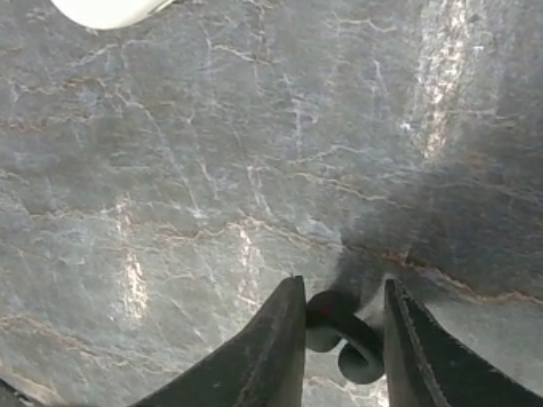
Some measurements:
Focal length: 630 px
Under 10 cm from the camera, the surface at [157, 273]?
no
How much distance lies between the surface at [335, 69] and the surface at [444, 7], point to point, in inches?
1.1 in
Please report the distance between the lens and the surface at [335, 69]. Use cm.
13.4 cm
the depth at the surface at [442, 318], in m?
0.145 m
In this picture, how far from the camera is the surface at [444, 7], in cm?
11.4 cm
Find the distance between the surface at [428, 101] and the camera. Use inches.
4.9 in
